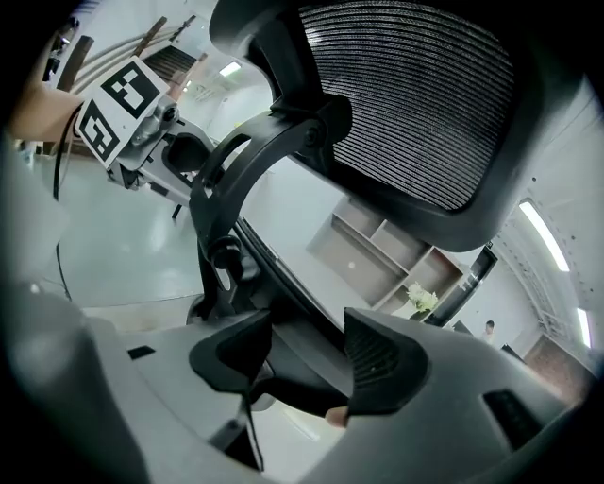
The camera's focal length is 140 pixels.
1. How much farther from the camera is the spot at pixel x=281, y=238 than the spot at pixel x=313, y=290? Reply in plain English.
Compared with the spot at pixel x=313, y=290, the spot at pixel x=281, y=238 is farther from the lens by 0.537 meters.
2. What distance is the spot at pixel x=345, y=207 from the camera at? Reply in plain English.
The spot at pixel x=345, y=207 sits 0.985 meters from the camera.
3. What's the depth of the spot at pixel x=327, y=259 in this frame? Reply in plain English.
From where the picture was taken, the spot at pixel x=327, y=259 is about 1.065 meters away.
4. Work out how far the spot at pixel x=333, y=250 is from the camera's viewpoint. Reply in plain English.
The spot at pixel x=333, y=250 has a depth from the camera of 1.046 meters.
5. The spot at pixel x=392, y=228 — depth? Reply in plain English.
The depth of the spot at pixel x=392, y=228 is 0.806 meters.
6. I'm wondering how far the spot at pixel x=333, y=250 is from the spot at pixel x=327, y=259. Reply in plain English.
The 3D distance between the spot at pixel x=327, y=259 and the spot at pixel x=333, y=250 comes to 0.082 meters.
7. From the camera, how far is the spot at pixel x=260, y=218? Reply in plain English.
Relative to the camera, the spot at pixel x=260, y=218 sits at a depth of 1.387 meters.
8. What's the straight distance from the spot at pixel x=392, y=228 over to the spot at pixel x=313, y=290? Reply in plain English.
A string stretched from the spot at pixel x=392, y=228 to the spot at pixel x=313, y=290 would measure 0.609 meters.
